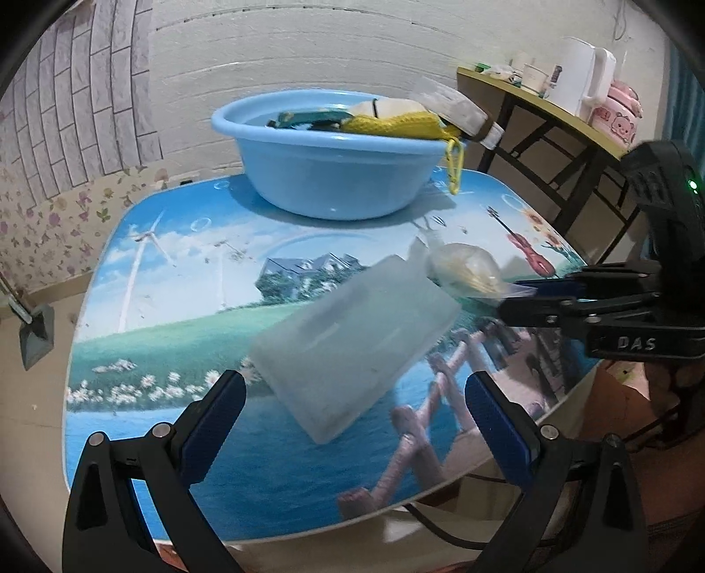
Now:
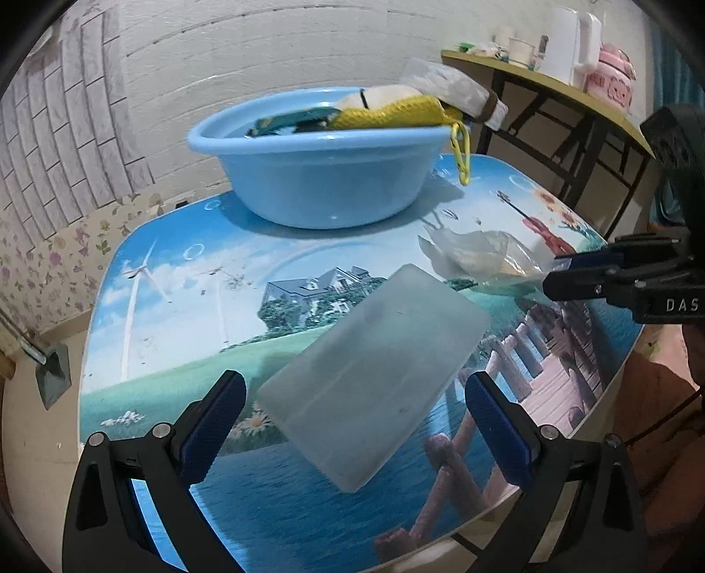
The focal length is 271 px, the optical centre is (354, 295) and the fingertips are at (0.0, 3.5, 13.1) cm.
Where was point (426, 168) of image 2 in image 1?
[422, 176]
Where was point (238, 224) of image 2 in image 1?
[244, 205]
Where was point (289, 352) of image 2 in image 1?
[280, 318]
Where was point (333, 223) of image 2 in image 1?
[332, 214]
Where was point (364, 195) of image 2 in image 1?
[363, 193]
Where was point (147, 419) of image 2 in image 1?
[139, 367]
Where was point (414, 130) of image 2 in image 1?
[415, 141]
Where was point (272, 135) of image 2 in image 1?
[291, 129]
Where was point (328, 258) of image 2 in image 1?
[323, 244]
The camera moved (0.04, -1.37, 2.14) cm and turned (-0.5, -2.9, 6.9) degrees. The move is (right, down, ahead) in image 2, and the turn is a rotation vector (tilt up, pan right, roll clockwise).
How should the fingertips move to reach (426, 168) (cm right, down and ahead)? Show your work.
Same point in image 1: (422, 176)
Lens distortion: too large to triangulate
Depth ≈ 19.3 cm
Right of the camera ≈ 5.7 cm
Down from the camera ≈ -10.1 cm
From the fingertips = (right, down, depth) - fingertips = (5.7, -10.1, 19.3) - (0.0, 3.5, 13.1) = (5.7, -13.6, 6.2) cm
Would the fingertips close on that exact spot? no
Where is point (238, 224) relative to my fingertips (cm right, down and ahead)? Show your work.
Same point in image 1: (244, 205)
Lens distortion: too large to triangulate
Depth ≈ 23.4 cm
Right of the camera ≈ -11.0 cm
Down from the camera ≈ -6.7 cm
From the fingertips = (right, down, depth) - fingertips = (-11.0, -6.7, 23.4) - (0.0, 3.5, 13.1) = (-11.0, -10.2, 10.3) cm
Would the fingertips close on that exact spot? no
